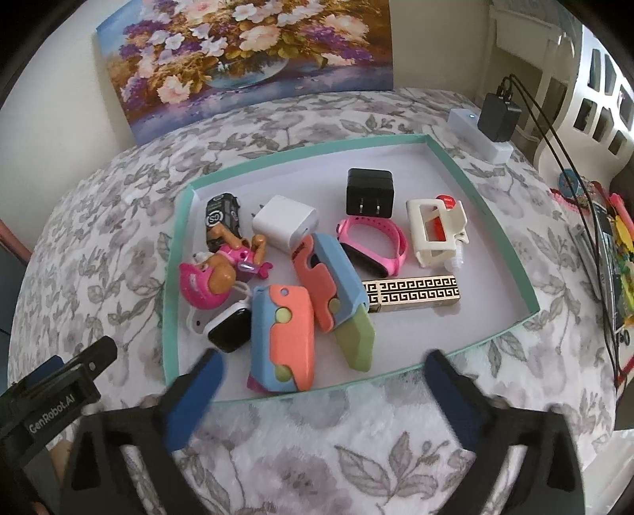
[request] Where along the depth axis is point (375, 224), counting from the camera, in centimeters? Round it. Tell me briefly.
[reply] The camera sees point (375, 224) at a depth of 21 centimeters.
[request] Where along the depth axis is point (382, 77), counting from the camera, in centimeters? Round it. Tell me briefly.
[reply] The camera sees point (382, 77) at a depth of 34 centimeters.
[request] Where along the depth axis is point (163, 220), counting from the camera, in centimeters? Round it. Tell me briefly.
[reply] The camera sees point (163, 220) at a depth of 26 centimeters.
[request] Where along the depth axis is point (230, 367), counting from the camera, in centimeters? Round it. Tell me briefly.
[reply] The camera sees point (230, 367) at a depth of 17 centimeters.
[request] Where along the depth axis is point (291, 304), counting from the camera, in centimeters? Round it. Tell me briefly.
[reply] The camera sees point (291, 304) at a depth of 16 centimeters.
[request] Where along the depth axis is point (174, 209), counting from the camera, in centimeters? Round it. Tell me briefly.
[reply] The camera sees point (174, 209) at a depth of 26 centimeters.
